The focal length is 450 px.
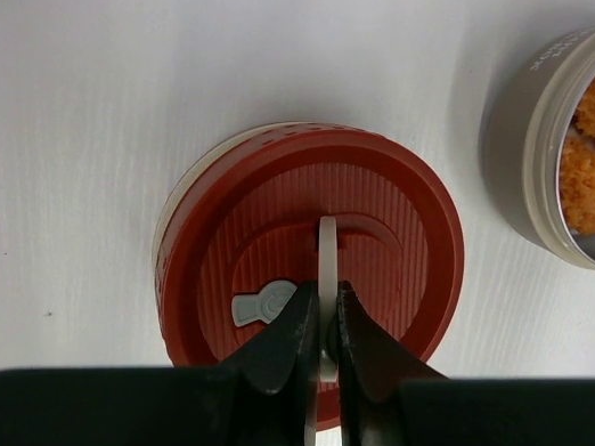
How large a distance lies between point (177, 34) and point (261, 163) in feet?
0.290

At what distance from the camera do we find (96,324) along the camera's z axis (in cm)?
21.9

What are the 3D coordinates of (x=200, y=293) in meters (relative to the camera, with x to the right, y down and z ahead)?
(-0.032, 0.024, 0.151)

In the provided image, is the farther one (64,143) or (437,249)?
(64,143)

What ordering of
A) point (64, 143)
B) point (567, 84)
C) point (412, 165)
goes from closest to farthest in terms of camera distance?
point (412, 165)
point (567, 84)
point (64, 143)

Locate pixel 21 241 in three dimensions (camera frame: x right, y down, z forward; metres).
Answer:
(-0.123, 0.008, 0.204)

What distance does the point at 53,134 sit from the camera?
0.195 meters

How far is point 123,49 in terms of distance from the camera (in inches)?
7.50

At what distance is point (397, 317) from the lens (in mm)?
168

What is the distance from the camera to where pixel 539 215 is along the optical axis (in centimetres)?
19.2

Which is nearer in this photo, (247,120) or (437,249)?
(437,249)

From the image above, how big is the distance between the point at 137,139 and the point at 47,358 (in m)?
0.116

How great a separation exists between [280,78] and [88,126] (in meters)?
0.086

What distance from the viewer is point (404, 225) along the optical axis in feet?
0.527

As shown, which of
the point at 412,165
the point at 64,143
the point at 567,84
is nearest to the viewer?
the point at 412,165

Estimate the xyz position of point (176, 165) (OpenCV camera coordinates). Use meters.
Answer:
(-0.055, -0.026, 0.206)

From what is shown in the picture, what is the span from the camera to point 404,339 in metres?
0.172

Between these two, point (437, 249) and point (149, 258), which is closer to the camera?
point (437, 249)

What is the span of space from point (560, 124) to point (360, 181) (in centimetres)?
8.9

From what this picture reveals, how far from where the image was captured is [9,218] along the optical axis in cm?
20.1

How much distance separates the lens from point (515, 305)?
0.254 m

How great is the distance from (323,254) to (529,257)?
166 millimetres

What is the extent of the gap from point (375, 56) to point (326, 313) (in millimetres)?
138
